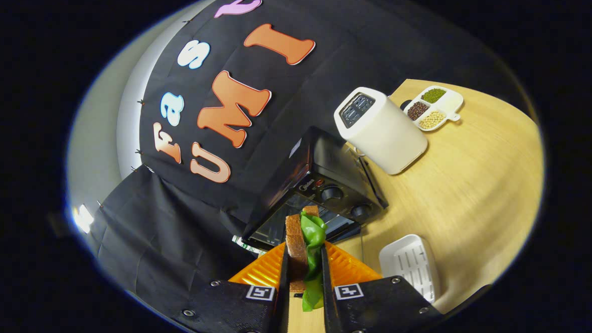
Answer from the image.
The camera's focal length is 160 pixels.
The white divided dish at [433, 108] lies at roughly 260 millimetres from the camera.
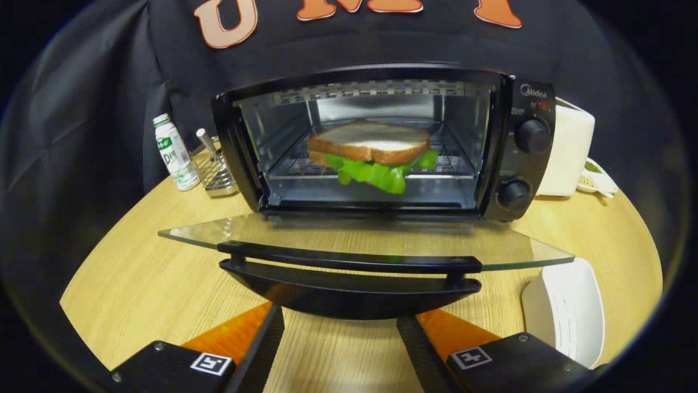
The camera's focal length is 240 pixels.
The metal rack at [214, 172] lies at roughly 411 millimetres from the camera.
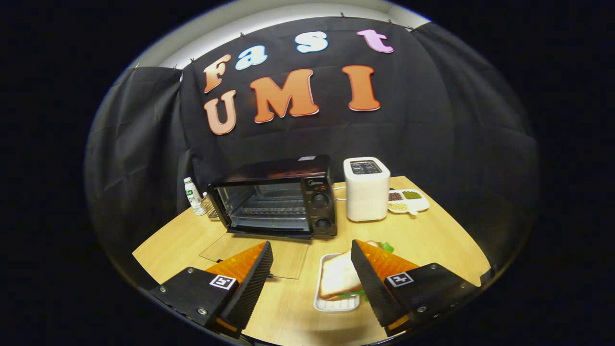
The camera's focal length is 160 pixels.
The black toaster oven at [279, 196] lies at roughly 523 millimetres from the camera.
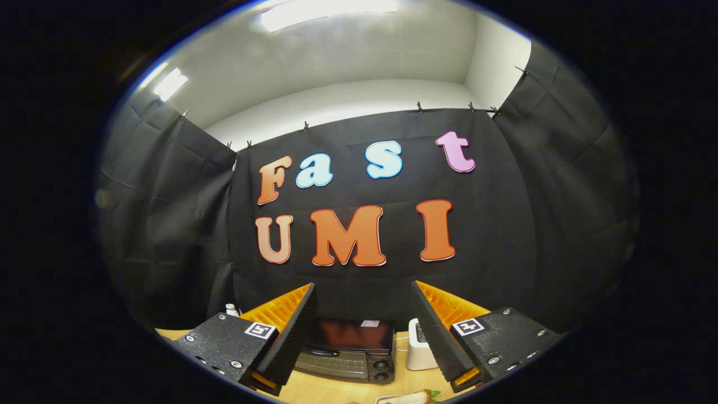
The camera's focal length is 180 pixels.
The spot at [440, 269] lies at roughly 667 millimetres from the camera.
